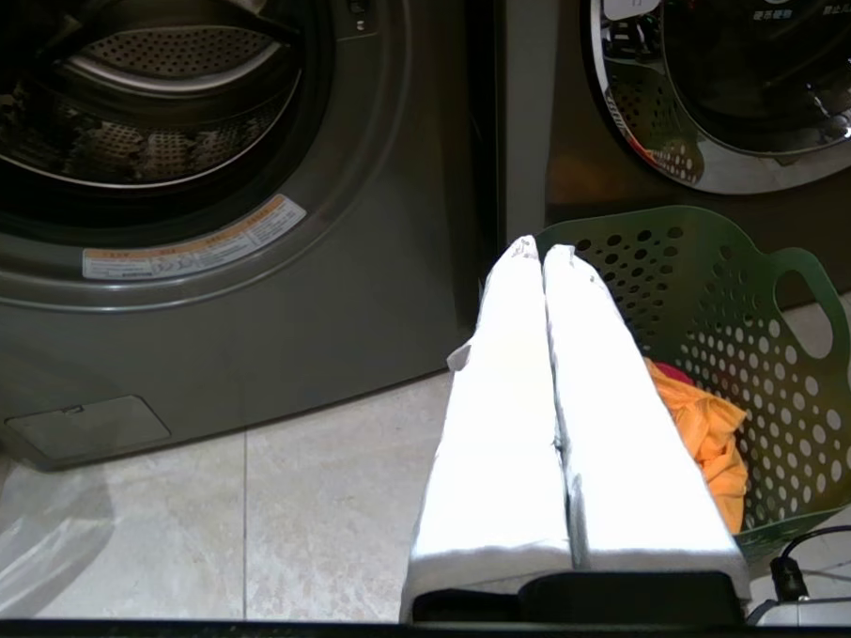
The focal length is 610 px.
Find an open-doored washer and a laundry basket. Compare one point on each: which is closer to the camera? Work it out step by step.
Open-doored washer: at (181, 256), depth ≈ 68.5 cm
Laundry basket: at (691, 277), depth ≈ 81.4 cm
Compare the depths: 68.5 < 81.4
Closer to the camera: open-doored washer
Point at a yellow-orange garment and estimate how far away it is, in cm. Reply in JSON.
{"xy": [707, 418], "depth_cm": 73.3}
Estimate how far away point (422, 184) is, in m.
0.692
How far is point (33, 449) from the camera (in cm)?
82.5
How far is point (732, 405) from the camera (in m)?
0.730
